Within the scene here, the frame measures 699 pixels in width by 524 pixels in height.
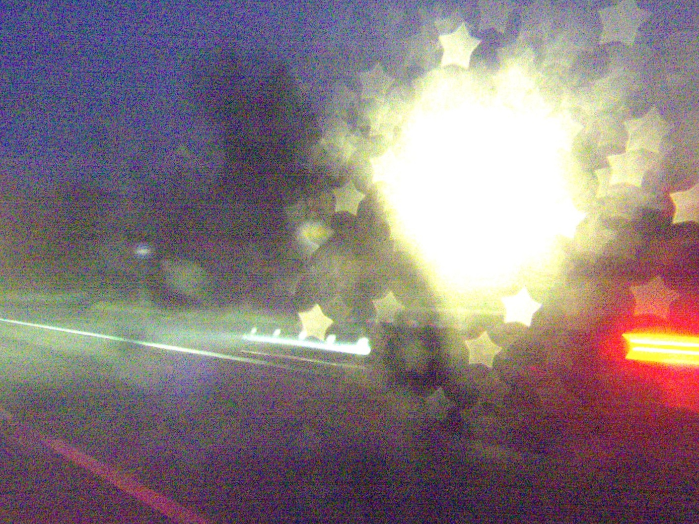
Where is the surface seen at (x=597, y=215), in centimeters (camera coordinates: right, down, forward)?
(2860, -522, 5723)

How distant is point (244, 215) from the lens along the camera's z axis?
1489 inches

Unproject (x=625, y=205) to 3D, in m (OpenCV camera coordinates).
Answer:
(33.11, -6.61, 59.49)

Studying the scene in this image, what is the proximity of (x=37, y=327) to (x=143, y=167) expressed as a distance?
45.7 m

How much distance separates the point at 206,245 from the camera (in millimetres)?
40100

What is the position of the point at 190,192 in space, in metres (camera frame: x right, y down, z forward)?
(-14.86, -6.27, 46.35)

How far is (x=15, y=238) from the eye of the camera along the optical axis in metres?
57.1

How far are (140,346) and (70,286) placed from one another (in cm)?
3238

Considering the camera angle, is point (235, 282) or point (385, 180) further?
point (385, 180)

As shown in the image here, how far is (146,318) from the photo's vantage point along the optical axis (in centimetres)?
1951

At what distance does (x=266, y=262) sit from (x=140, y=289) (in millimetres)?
9314

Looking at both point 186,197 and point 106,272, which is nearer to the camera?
point 106,272

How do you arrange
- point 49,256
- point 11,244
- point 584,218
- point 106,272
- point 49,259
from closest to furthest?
point 106,272, point 49,256, point 49,259, point 11,244, point 584,218

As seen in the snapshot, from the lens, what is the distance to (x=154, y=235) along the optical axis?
37.6 metres

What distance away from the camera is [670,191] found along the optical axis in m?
66.8

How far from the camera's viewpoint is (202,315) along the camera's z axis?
17508 mm

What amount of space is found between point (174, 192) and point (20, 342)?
35691 millimetres

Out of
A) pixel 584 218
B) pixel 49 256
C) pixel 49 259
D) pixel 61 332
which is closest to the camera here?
pixel 61 332

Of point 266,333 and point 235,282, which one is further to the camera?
point 235,282

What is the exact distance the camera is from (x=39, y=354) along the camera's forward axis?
33.0 feet

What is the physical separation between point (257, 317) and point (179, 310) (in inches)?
197

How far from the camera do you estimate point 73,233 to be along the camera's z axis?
4388 centimetres

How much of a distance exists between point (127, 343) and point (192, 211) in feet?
112
